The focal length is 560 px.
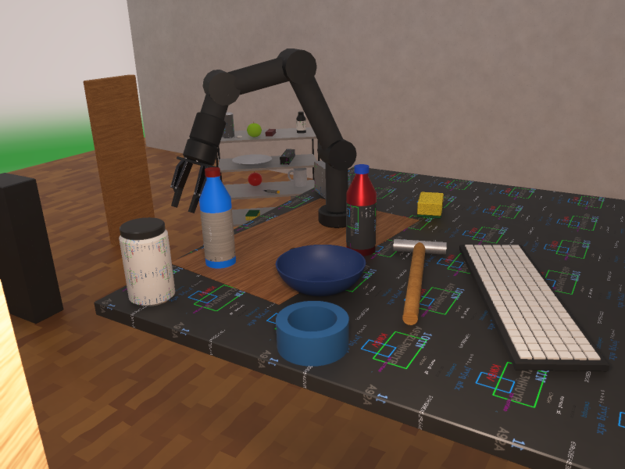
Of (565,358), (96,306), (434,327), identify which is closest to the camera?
(565,358)

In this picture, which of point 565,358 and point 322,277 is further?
point 322,277

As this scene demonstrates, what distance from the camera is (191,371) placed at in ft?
7.423

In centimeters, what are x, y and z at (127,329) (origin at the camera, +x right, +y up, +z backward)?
(-85.5, -43.9, -257.9)

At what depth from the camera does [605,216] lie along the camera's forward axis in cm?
137.1

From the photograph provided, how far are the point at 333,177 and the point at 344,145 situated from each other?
0.266 feet

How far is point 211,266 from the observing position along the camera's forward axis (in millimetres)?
1145

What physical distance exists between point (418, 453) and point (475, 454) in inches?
7.22

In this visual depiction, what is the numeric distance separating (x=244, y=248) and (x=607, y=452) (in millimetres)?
796

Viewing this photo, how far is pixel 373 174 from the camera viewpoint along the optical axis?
177.0cm

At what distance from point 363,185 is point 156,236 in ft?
1.392

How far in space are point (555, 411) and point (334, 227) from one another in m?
0.713

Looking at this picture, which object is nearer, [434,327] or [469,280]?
[434,327]

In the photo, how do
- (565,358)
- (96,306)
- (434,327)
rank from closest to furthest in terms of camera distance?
(565,358)
(434,327)
(96,306)

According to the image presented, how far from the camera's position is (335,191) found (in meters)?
1.322

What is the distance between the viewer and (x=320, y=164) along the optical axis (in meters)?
1.558

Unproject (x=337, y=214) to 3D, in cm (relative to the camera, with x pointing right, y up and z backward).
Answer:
(6.0, 4.7, -132.6)

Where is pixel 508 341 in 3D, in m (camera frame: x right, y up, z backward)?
(0.297, -0.163, -0.844)

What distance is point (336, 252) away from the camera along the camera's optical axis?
1106mm

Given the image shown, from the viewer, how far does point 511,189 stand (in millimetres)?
1593

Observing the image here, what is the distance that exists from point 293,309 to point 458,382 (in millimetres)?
270

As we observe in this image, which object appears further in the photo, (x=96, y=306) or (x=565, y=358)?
(x=96, y=306)

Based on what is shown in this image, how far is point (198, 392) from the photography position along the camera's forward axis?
214.0 centimetres
